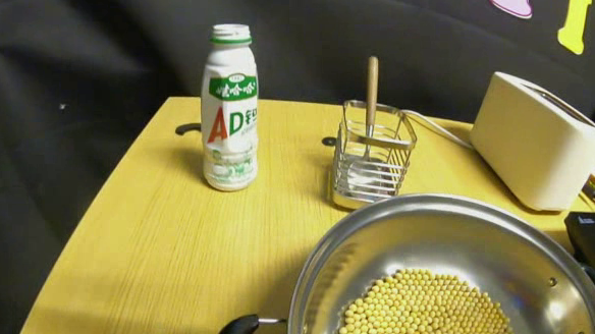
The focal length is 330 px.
Which of the two gets the smaller horizontal pixel coordinate, the white toaster or the white bottle at (231, 64)? -> the white bottle
Is the white toaster closer to the image's left edge than to its right edge? -> no
Would panning the wrist camera slightly left bring the wide steel pot at (448, 234) nearer the image centre? -> no
